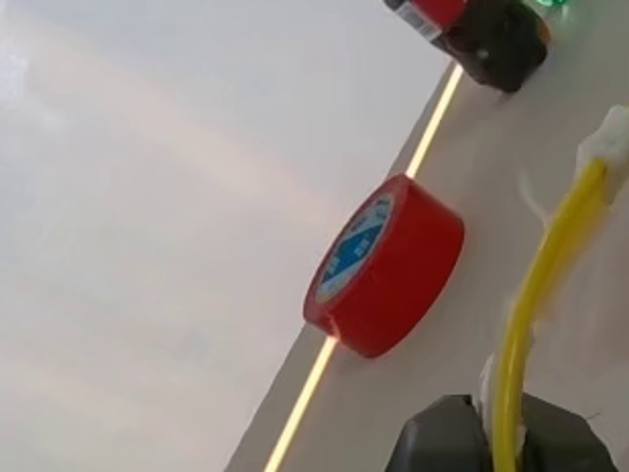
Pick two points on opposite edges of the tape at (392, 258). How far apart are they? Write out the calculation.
Real span ≈ 9.9 cm
Edges: (336, 338), (434, 200)
Span in the image = √((434 - 336)² + (338 - 200)²) = 169 px
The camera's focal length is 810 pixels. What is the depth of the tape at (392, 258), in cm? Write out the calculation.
Distance from the camera = focal length · real span / span in the image = 810 · 9.9 / 169 = 47.4 cm
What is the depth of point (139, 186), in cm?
78.1
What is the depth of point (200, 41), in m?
0.800
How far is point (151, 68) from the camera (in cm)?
78.2
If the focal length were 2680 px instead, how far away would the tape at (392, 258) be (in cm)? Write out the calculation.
Distance from the camera = focal length · real span / span in the image = 2680 · 9.9 / 169 = 157.0 cm
